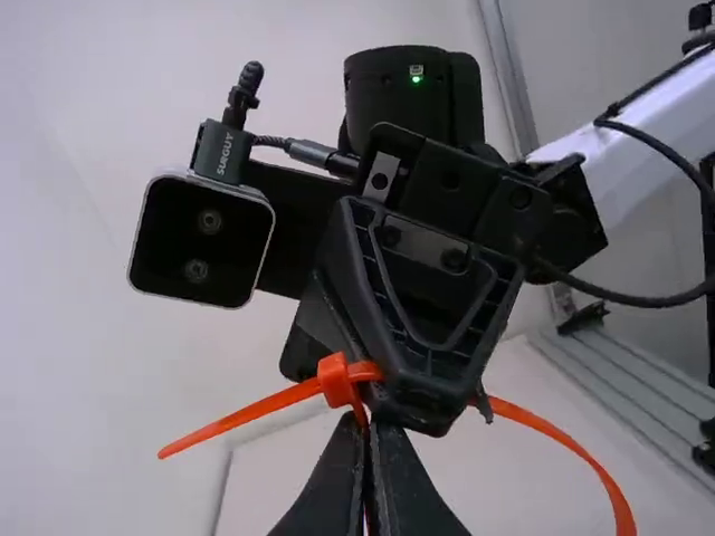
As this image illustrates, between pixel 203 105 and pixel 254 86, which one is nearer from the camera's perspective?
pixel 254 86

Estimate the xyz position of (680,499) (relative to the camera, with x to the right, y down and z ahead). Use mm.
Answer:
(373, 271, 514)

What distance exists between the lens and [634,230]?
935mm

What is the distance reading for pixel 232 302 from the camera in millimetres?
151

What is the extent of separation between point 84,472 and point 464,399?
24.73 inches

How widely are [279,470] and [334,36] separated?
31.47 inches

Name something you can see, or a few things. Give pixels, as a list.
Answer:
- cable tie (345,385)

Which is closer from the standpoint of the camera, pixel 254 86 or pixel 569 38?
pixel 254 86

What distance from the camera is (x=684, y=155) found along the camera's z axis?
269mm

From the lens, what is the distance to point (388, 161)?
15.1 cm

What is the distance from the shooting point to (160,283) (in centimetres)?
14.3

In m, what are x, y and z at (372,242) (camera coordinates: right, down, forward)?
(0.001, -0.008, 0.119)

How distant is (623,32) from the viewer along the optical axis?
80.9 centimetres

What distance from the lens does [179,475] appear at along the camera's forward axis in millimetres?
727

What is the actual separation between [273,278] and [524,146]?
77.4 cm

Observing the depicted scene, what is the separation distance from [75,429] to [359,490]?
0.637 meters

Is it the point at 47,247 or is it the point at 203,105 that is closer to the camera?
the point at 47,247

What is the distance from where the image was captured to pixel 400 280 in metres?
0.131
